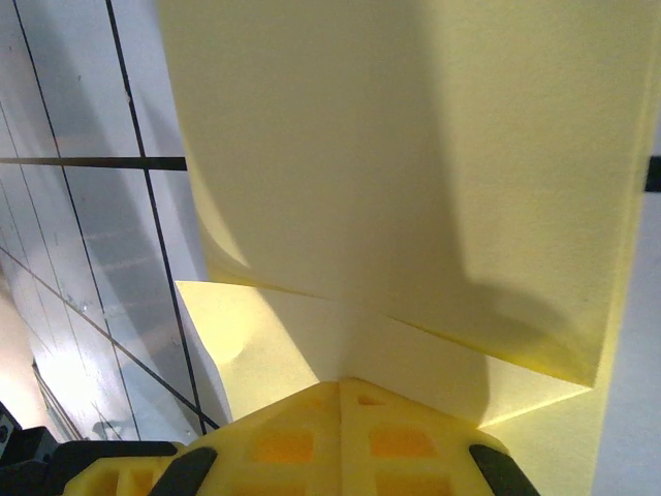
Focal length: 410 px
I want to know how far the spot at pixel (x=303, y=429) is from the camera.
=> 70 mm
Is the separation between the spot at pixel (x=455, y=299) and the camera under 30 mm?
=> nope
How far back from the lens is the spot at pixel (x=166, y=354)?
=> 173 mm
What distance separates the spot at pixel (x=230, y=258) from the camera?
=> 109 mm
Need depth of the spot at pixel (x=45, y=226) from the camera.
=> 269 mm
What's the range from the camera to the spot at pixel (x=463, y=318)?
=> 66 mm
